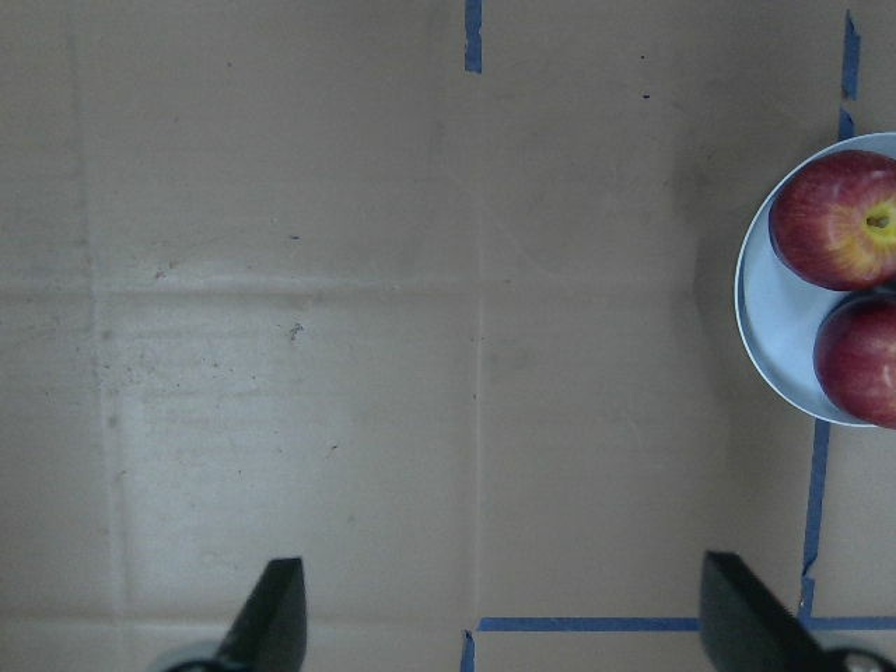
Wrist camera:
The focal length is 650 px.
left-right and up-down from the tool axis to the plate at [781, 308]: Right by 197 millimetres, then up by 50 millimetres
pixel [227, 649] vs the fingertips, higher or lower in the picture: Lower
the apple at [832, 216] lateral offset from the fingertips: Right by 189 millimetres
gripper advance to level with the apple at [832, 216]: 198 millimetres
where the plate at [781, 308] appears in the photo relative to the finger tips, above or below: Above
